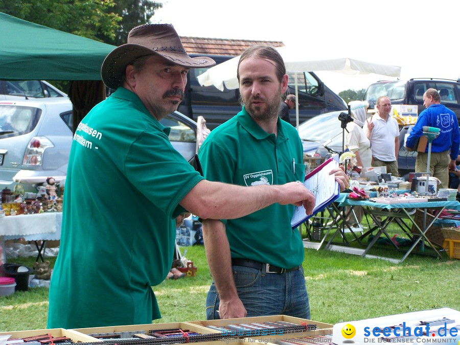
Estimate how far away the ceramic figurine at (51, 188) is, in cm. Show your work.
Endpoints: (50, 177), (52, 200)
Real span ≈ 29.3 cm
Apparent span = √((52 − 50)² + (200 − 177)²) = 23 px
Focal length ≈ 590 px
Depth = focal length × real span / apparent span = 590 × 29.3 / 23 = 751.6 cm
